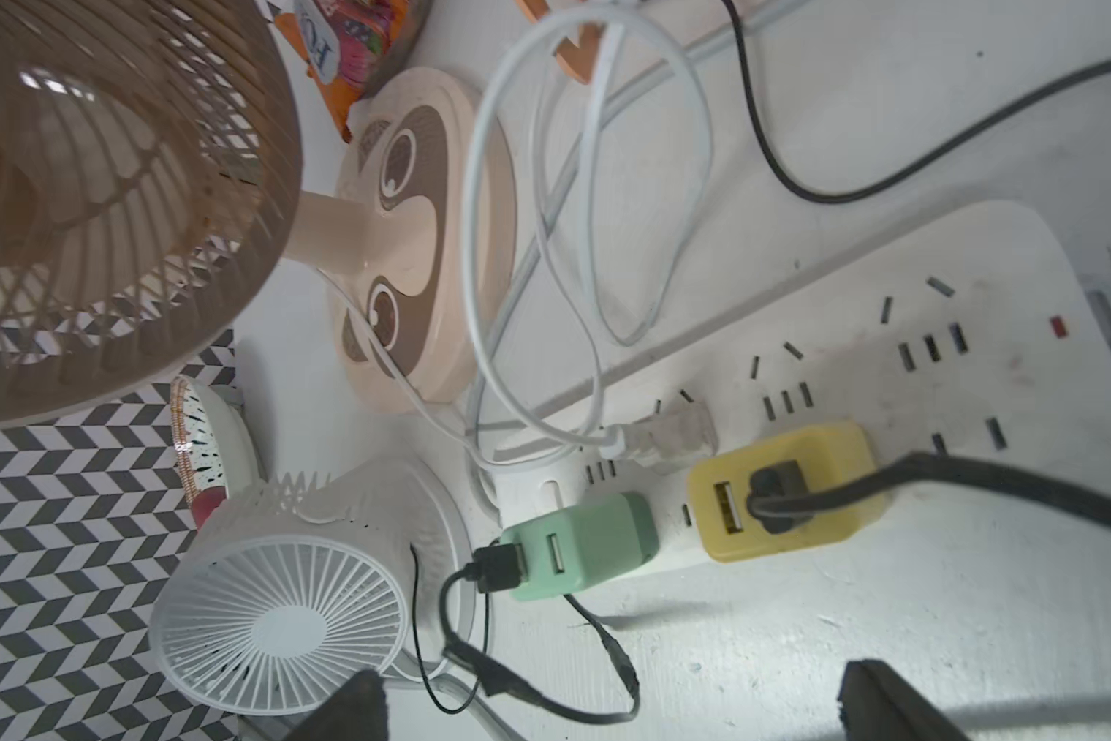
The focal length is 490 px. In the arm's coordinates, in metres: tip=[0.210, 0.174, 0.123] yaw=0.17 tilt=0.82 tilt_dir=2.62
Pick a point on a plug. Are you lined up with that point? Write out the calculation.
Plug: pixel (809, 461)
Going straight down, the gripper lands at: (763, 547)
Gap right in the image ≈ 0.024 m
Gap up in the image ≈ 0.034 m
Image right, in the arm's axes = (cos(yaw), sin(yaw)) = (cos(0.17), sin(0.17)) = (0.986, 0.169)
Image up, in the arm's axes = (-sin(yaw), cos(yaw)) = (-0.169, 0.986)
Move = gap right × image right + gap up × image up = 0.024 × (0.986, 0.169) + 0.034 × (-0.169, 0.986) = (0.018, 0.038) m
New position = tip + move = (0.210, 0.174) + (0.018, 0.038) = (0.228, 0.212) m
Length of the move = √(0.018² + 0.038²) = 0.042 m
Lined up (within 0.02 m)? 0.042 ≥ 0.02, so no
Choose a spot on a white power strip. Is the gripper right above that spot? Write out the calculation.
White power strip: pixel (946, 344)
Going straight down, the gripper lands at: (763, 547)
Gap right in the image ≈ 0.053 m
Gap up in the image ≈ 0.066 m
Image right, in the arm's axes = (cos(yaw), sin(yaw)) = (cos(0.17), sin(0.17)) = (0.986, 0.169)
Image up, in the arm's axes = (-sin(yaw), cos(yaw)) = (-0.169, 0.986)
Move = gap right × image right + gap up × image up = 0.053 × (0.986, 0.169) + 0.066 × (-0.169, 0.986) = (0.041, 0.074) m
New position = tip + move = (0.210, 0.174) + (0.041, 0.074) = (0.251, 0.248) m
Length of the move = √(0.041² + 0.074²) = 0.085 m
Lined up (within 0.02 m)? 0.085 ≥ 0.02, so no
